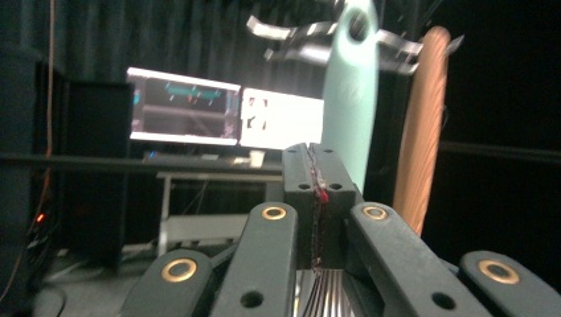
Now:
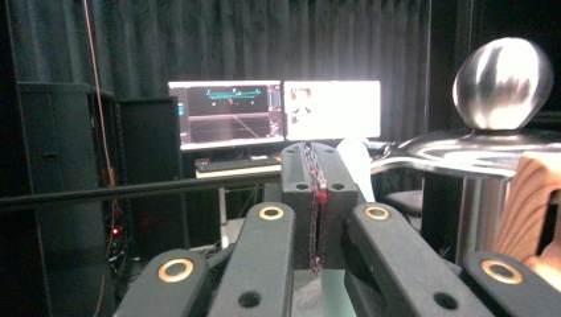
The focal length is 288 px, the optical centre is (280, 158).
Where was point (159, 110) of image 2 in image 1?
[113, 95]
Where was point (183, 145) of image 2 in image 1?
[133, 134]
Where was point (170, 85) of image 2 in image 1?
[128, 72]
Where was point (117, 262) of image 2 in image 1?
[36, 249]
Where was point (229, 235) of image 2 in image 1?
[169, 232]
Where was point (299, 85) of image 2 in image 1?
[258, 94]
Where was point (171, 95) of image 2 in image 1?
[128, 82]
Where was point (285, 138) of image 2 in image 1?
[238, 141]
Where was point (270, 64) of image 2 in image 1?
[233, 71]
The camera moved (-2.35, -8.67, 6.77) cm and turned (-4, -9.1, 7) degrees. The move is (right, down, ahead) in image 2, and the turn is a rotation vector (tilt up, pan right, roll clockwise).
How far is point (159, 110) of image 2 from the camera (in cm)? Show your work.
Same point in image 1: (113, 95)
Lens distortion: small
With the camera's turn undone = (113, 95) rotated by (4, 9.1, -7) degrees = (160, 96)
Shift in y = 96 - 110 = -14 px
Pixels from centre = 96 - 158 = -62 px
Depth = (focal length * move down - pixels from centre * move ahead) / shift = (288 * (-8.67) - (-62) * 6.77) / (-14) = (-2496.96 - (-419.74)) / (-14) = -2077.22 / (-14) = 148.4 cm
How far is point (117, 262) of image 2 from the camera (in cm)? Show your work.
Same point in image 1: (36, 249)
Lens distortion: small
With the camera's turn undone = (36, 249) rotated by (4, 9.1, -7) degrees = (119, 242)
Shift in y = 242 - 262 = -20 px
Pixels from centre = 242 - 158 = 84 px
Depth = (focal length * move down - pixels from centre * move ahead) / shift = (288 * (-8.67) - 84 * 6.77) / (-20) = (-2496.96 - 568.68) / (-20) = -3065.64 / (-20) = 153.3 cm
